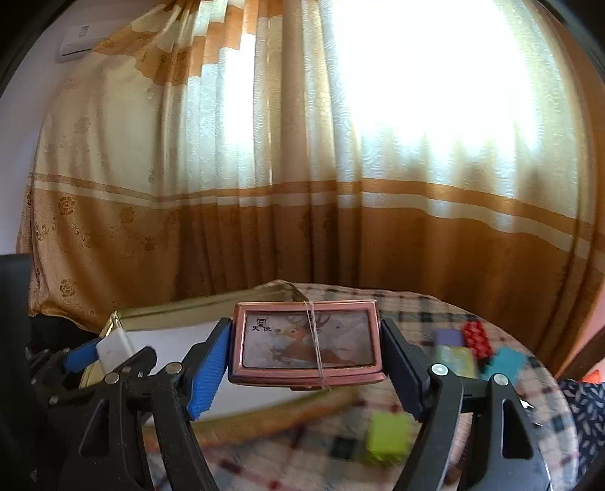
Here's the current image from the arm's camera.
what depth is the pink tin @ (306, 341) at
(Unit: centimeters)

Close to 10.0 centimeters.

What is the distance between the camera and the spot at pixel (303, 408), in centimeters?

Somewhere near 16.3 centimeters.

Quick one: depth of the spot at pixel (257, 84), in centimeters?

Somewhere near 57.1 centimeters.

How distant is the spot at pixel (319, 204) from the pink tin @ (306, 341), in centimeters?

That's roughly 54.8 centimeters.

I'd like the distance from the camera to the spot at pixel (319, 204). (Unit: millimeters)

About 614 millimeters.

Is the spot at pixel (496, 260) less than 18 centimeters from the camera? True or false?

false

